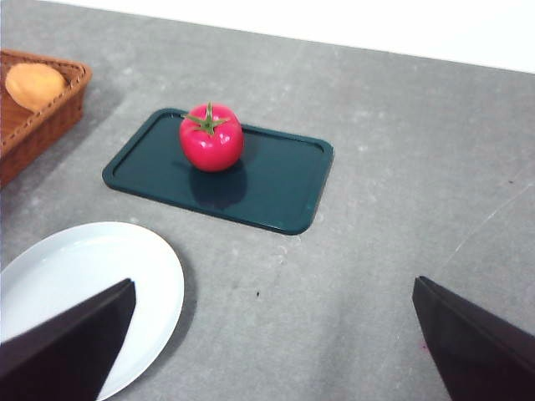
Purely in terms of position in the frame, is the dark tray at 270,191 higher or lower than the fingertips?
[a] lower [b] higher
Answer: [b] higher
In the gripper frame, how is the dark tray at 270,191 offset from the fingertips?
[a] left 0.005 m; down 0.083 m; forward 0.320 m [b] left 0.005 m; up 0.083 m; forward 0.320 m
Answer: [a] left 0.005 m; down 0.083 m; forward 0.320 m
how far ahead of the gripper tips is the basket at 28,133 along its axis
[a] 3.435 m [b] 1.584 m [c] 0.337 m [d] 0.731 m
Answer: [c] 0.337 m
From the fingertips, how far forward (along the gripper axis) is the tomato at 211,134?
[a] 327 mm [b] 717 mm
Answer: [a] 327 mm
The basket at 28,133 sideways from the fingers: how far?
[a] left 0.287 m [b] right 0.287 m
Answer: [a] left 0.287 m
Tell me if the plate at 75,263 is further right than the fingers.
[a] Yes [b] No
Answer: [b] No
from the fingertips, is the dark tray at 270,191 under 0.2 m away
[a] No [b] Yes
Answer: [a] No
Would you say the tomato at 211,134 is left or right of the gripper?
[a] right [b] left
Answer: [b] left
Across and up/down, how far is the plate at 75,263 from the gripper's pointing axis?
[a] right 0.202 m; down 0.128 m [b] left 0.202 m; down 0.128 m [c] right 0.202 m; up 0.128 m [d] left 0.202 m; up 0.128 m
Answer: [b] left 0.202 m; down 0.128 m
